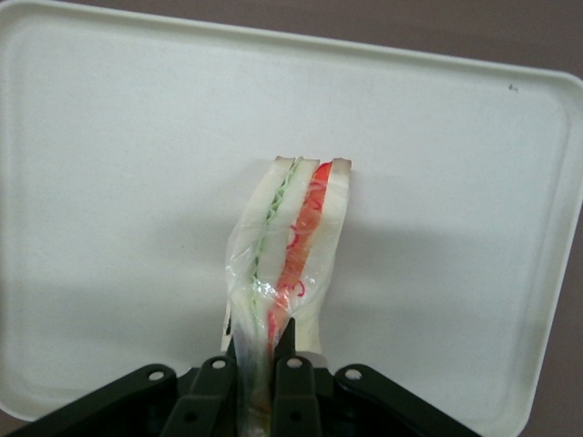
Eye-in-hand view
I need to know which is nearer the camera, the sandwich seen at (x=289, y=238) or the tray seen at (x=108, y=164).

The sandwich.

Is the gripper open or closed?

The gripper is partly closed, with its fingers on either side of the wrapped item.

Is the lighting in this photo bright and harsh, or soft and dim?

The lighting is soft and somewhat dim, with only faint shadows.

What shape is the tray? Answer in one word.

Rectangular

From where this photo was taken, how far away is the point at (x=449, y=162)?

About 23.1 cm.

